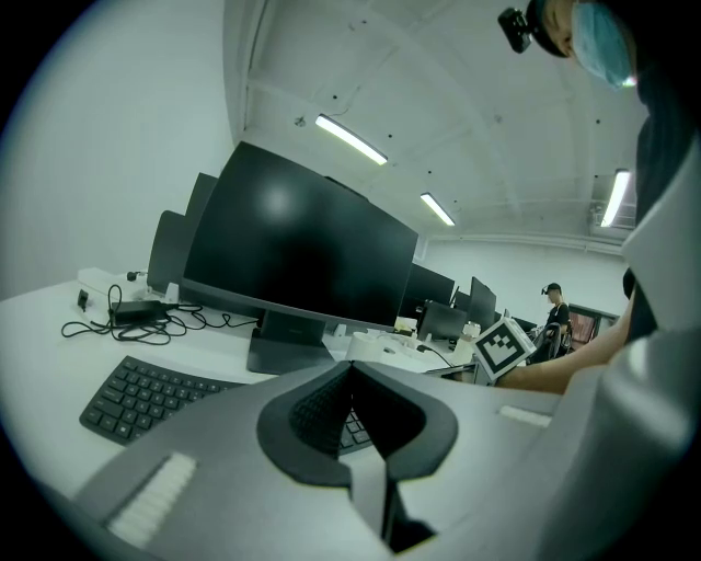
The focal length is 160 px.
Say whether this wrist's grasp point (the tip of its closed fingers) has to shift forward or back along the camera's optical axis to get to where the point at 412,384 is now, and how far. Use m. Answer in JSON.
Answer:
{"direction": "back", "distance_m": 0.038}

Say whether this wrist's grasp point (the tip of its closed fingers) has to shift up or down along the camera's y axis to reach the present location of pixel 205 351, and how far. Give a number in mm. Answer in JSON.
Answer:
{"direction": "down", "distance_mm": 90}

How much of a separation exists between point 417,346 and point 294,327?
529mm

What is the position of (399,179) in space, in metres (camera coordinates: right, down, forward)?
(1.103, -2.266, 3.322)

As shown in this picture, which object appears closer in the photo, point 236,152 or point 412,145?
point 236,152

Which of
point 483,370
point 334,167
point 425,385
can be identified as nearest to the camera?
point 425,385

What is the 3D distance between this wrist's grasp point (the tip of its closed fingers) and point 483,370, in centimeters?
20.2

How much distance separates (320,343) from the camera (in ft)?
1.51

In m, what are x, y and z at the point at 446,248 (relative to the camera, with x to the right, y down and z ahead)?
(2.723, -0.884, 4.270)

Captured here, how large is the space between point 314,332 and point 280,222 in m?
0.30

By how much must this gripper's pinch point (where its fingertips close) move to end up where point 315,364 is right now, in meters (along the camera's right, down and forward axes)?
(-0.089, 0.148, 0.251)

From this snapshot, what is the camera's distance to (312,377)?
0.08 meters

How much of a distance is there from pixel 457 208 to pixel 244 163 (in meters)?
4.66

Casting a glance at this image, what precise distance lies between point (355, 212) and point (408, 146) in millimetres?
3202

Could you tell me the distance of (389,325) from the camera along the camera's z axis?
474 millimetres

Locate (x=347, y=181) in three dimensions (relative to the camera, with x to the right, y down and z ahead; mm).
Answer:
(-60, -2234, 3442)

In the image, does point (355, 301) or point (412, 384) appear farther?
point (355, 301)

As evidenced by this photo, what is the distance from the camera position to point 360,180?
358.9 cm

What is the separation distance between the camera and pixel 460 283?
364.6 centimetres

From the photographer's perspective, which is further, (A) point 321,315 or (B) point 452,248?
(B) point 452,248

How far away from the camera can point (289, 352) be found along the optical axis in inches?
14.62

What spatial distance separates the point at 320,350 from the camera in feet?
1.43

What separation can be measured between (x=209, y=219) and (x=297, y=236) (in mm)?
179

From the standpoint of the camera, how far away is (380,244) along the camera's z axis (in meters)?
0.43

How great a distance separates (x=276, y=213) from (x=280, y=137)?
391.6cm

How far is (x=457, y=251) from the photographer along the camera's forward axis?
13.053ft

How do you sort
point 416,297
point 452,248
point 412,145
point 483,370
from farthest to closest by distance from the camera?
point 452,248 → point 412,145 → point 416,297 → point 483,370
